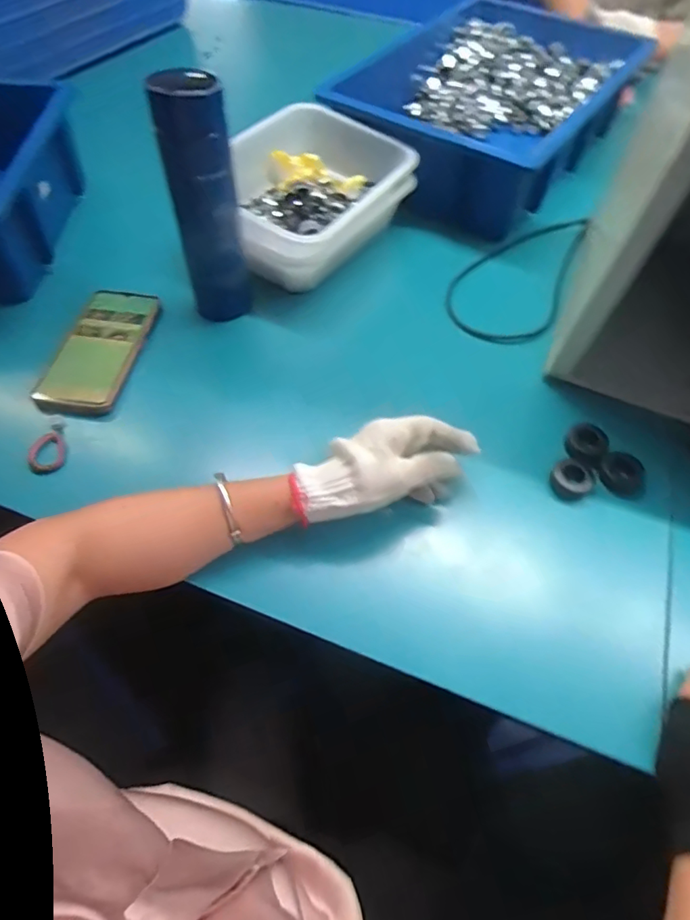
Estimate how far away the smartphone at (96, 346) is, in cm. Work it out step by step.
Edges: (126, 292), (65, 414)
Actual span across the line of sight ~ 14.6 cm
Span in the image = sqrt((126 - 65)**2 + (414 - 292)**2) = 136 px
Focal length ~ 530 px
Depth = focal length * actual span / span in the image = 530 * 14.6 / 136 = 56.9 cm
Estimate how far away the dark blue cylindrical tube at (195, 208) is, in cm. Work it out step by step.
Edges: (178, 67), (235, 319)
Actual span across the line of sight ~ 25.7 cm
Span in the image = sqrt((235 - 178)**2 + (319 - 67)**2) = 258 px
Depth = focal length * actual span / span in the image = 530 * 25.7 / 258 = 52.8 cm
